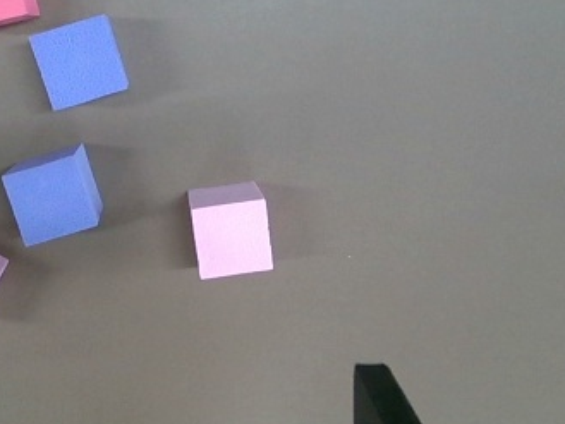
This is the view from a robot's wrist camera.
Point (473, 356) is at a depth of 27 in.
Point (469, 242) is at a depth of 25 in.
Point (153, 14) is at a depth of 21 in.
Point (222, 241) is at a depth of 21 in.
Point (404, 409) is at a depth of 5 in.
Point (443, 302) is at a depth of 26 in.
